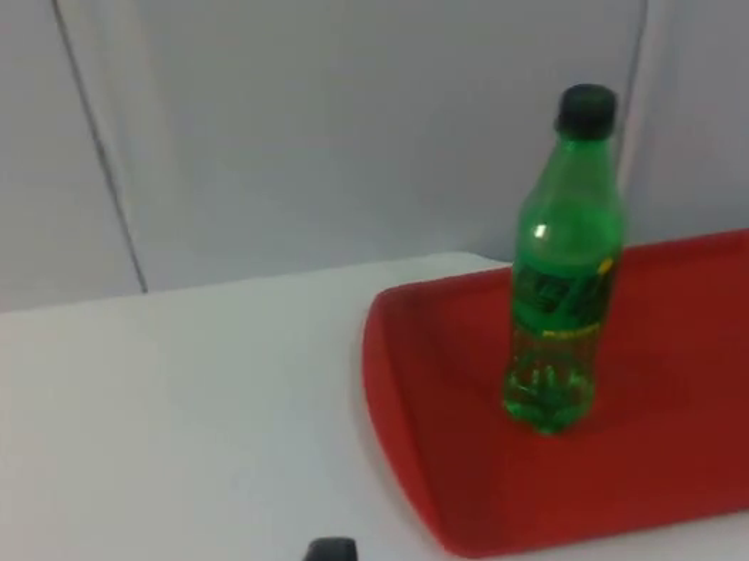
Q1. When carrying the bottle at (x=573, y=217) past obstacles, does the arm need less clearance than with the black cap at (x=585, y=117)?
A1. no

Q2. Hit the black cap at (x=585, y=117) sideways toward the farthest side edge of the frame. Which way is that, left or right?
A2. left

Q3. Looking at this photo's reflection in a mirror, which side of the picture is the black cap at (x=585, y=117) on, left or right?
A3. left

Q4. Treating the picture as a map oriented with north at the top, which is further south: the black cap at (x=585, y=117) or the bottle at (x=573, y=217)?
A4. the bottle

